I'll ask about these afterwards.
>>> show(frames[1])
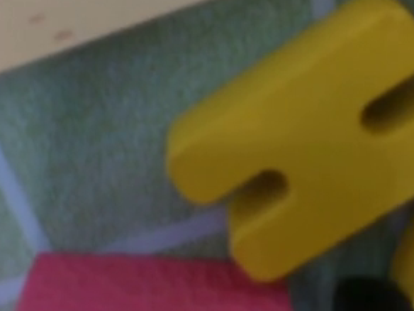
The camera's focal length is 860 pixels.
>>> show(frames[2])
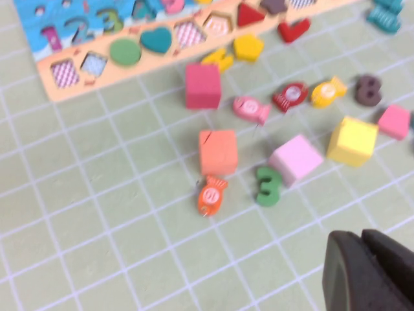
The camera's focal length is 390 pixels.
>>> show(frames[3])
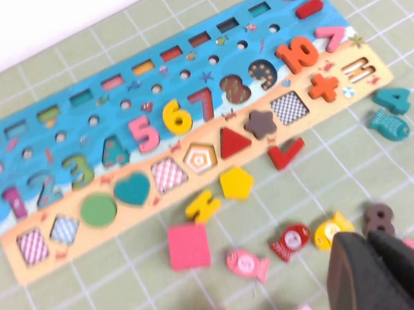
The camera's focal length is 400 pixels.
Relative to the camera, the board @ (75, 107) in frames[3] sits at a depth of 0.462 metres.
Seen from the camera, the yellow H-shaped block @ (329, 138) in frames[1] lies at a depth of 0.103 metres.
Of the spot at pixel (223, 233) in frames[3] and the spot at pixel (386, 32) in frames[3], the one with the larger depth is the spot at pixel (386, 32) in frames[3].
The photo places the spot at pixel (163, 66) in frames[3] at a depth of 0.480 metres.
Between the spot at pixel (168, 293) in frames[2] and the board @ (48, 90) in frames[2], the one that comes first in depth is the spot at pixel (168, 293) in frames[2].
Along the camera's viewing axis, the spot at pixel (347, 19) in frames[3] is 0.500 metres out.
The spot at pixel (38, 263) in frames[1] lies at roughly 0.118 metres from the camera.
